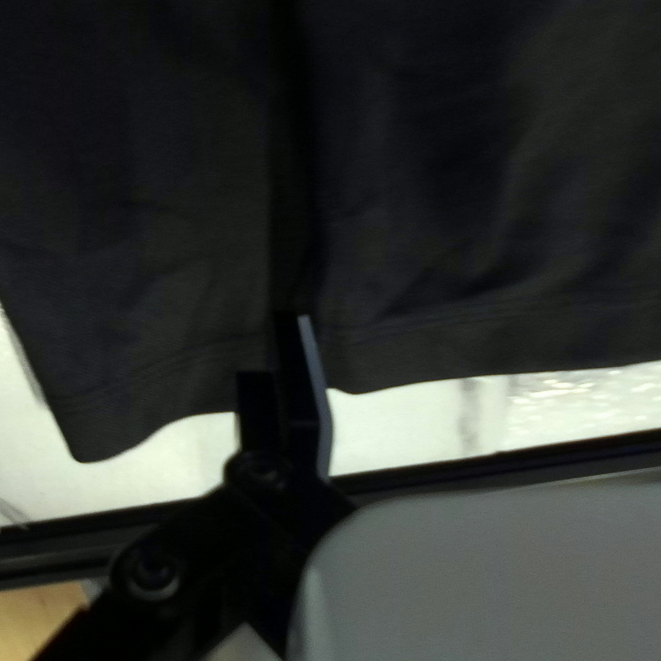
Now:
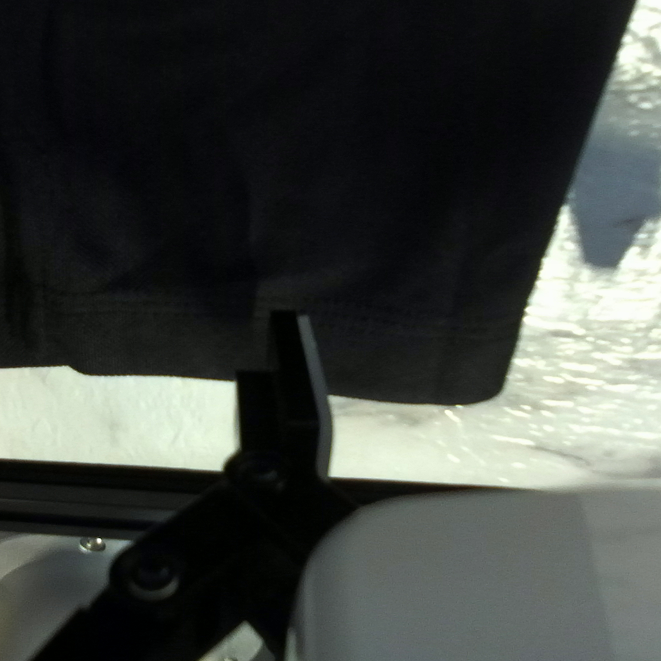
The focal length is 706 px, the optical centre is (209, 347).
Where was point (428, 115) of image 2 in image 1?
[631, 135]
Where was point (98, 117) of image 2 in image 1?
[371, 181]
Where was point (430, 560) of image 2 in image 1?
on the gripper
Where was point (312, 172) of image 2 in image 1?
[540, 195]
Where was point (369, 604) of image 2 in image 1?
on the gripper
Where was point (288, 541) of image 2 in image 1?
on the gripper
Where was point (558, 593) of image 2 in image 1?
on the gripper
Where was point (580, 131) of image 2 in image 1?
out of view
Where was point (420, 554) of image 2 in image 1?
on the gripper
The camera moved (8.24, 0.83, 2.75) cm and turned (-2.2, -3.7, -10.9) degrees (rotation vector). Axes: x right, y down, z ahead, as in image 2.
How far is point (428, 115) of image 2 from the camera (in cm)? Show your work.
Same point in image 1: (631, 135)
Lens distortion: small
Corrected for the turn = (631, 135) rotated by (2.2, 3.7, 10.9) degrees = (738, 188)
Shift in x = 738 - 428 = 310 px
Pixels from centre = 738 - 209 = 529 px
Depth = (focal length * move right - pixels from centre * move ahead) / shift = (706 * 8.24 - 529 * 2.75) / 310 = (5817.44 - 1454.75) / 310 = 4362.69 / 310 = 14.1 cm
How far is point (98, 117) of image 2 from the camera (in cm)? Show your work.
Same point in image 1: (371, 181)
Lens distortion: small
Corrected for the turn = (371, 181) rotated by (2.2, 3.7, 10.9) degrees = (453, 188)
Shift in x = 453 - 98 = 355 px
Pixels from centre = 453 - 209 = 244 px
Depth = (focal length * move right - pixels from centre * move ahead) / shift = (706 * 8.24 - 244 * 2.75) / 355 = (5817.44 - 671) / 355 = 5146.44 / 355 = 14.5 cm
